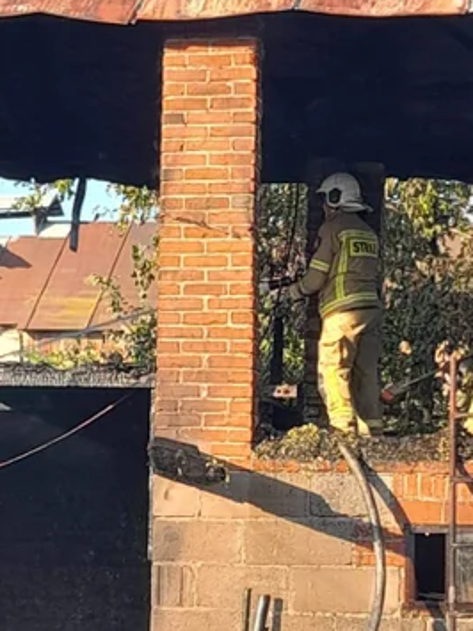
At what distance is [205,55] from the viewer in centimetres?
959

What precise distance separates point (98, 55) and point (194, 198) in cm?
220

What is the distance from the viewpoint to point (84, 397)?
1084 centimetres

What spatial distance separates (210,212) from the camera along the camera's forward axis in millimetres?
9509

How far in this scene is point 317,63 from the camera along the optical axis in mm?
10992

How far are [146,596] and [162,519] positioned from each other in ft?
13.7

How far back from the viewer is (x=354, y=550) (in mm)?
9156

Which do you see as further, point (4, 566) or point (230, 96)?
point (4, 566)

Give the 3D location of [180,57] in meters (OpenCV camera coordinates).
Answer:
(-0.35, -1.60, 9.62)

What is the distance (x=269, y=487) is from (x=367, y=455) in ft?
2.04

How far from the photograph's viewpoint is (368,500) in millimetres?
9117

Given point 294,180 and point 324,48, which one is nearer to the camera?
point 324,48

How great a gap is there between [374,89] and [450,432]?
352cm

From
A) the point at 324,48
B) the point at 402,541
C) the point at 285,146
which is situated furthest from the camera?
the point at 285,146

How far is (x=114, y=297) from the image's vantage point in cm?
2072

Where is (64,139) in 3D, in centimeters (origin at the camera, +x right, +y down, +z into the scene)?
(-145, -149, 1313)

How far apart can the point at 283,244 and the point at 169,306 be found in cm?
507

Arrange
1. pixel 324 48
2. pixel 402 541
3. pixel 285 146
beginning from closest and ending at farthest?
pixel 402 541
pixel 324 48
pixel 285 146

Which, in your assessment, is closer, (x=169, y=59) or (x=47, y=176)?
(x=169, y=59)

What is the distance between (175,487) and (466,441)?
1.80m

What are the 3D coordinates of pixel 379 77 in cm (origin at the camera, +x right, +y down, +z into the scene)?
(104, -173, 1126)

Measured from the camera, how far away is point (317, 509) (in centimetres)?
923

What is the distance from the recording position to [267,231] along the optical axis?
1635 centimetres
